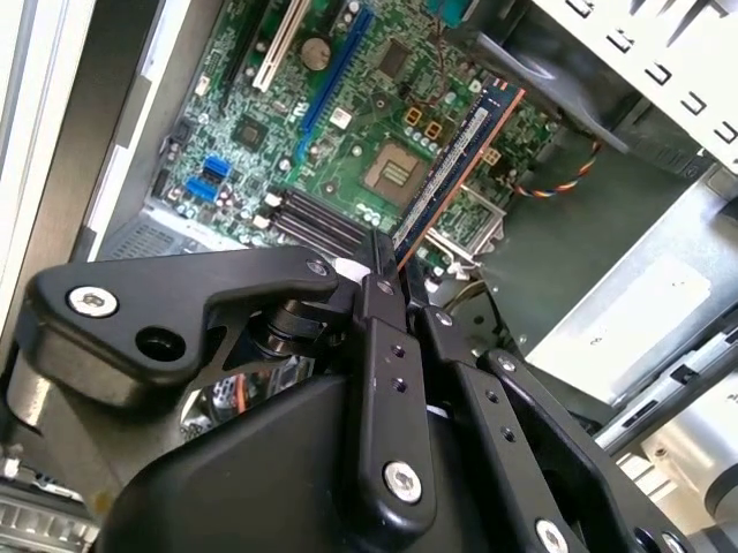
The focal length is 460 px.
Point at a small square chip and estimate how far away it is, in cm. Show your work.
Location: (393, 62)
Edges: (387, 75), (401, 44)
Size in the image = √((401 - 387)² + (75 - 44)²) = 34 px
Actual size ≈ 2.3 cm
Depth = focal length × actual size / size in the image = 460 × 2.3 / 34 = 31.1 cm
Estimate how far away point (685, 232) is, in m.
0.233
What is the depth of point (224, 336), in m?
0.091
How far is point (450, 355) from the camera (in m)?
0.107
